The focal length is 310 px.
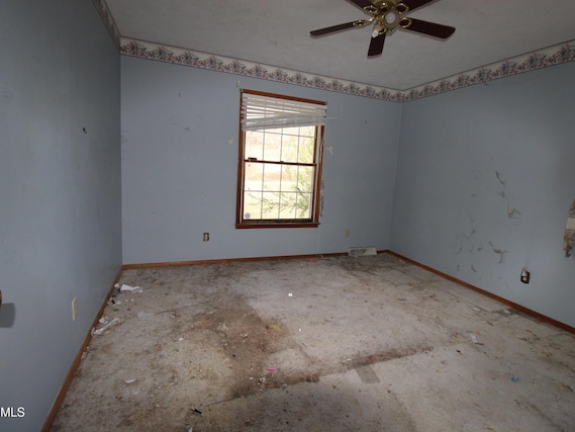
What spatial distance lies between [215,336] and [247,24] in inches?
109

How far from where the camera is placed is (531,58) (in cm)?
309

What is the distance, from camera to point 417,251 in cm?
453

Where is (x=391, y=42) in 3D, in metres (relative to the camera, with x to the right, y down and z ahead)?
(1.05, -1.73, 3.08)

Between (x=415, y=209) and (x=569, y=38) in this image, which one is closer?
(x=569, y=38)

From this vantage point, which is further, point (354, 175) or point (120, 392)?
point (354, 175)

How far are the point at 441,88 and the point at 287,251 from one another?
3.08 metres

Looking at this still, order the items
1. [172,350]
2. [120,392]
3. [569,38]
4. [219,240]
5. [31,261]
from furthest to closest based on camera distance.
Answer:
1. [219,240]
2. [569,38]
3. [172,350]
4. [120,392]
5. [31,261]

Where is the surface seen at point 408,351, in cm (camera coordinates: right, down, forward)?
(93, 103, 234)

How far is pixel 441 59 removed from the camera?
3.43 metres

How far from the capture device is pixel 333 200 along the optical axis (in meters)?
4.67

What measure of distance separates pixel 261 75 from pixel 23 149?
3.21 m

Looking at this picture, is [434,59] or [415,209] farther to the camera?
[415,209]

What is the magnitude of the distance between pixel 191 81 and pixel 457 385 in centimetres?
397

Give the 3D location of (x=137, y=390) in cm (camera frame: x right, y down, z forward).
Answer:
(-88, 102, 184)

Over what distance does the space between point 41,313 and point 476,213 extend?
409 cm

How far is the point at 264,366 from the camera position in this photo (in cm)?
208

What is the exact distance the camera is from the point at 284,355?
2216 mm

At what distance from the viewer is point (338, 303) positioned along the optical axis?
3132mm

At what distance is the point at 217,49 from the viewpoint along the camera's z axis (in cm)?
359

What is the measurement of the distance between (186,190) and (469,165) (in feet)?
11.6

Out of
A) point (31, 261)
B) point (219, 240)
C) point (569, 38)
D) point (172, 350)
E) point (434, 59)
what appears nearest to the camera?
point (31, 261)

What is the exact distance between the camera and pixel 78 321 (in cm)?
203
